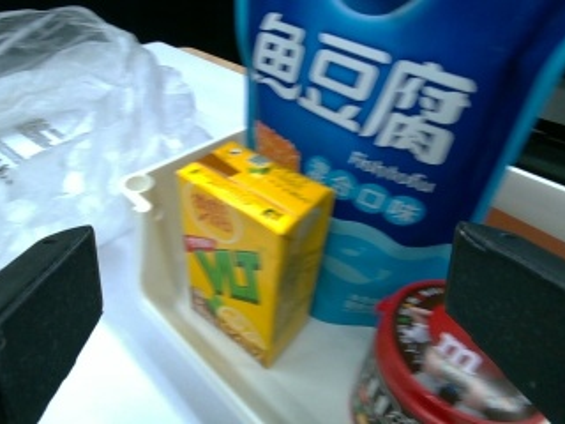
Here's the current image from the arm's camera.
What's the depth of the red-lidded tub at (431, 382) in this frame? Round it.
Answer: 14 cm
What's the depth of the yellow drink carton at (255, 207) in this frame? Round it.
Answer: 16 cm
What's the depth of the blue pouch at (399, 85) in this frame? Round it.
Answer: 16 cm
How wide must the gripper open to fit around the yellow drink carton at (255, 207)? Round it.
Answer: 7 cm
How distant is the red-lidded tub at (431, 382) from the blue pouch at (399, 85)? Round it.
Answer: 12 cm
